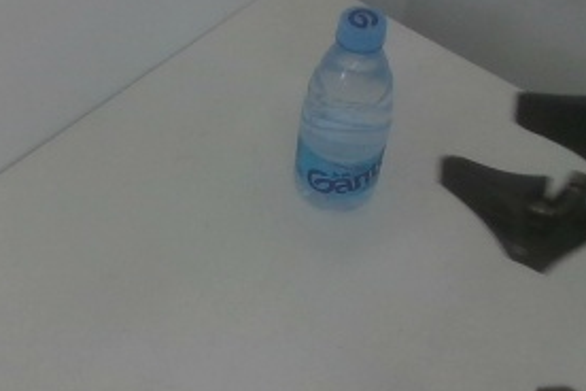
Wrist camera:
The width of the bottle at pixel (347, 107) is 61 millimeters.
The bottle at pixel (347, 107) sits 640 millimeters from the camera.
